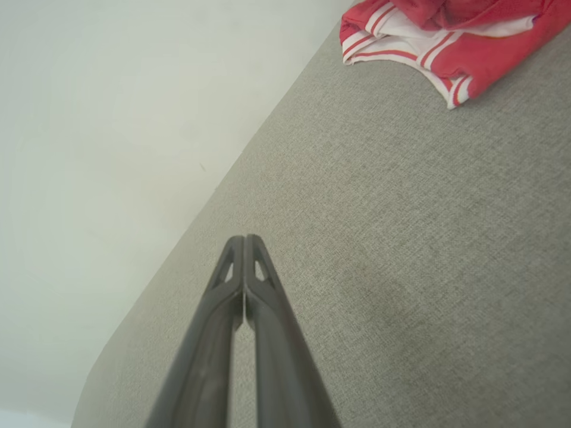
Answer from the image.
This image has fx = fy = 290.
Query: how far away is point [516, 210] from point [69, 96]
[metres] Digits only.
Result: 0.630
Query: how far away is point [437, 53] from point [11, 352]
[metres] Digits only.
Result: 1.043
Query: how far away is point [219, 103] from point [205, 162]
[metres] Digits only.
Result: 0.117
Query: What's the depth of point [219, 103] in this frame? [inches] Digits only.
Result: 21.9
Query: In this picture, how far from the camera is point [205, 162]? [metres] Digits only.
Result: 0.595
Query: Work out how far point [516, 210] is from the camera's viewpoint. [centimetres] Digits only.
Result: 14.6
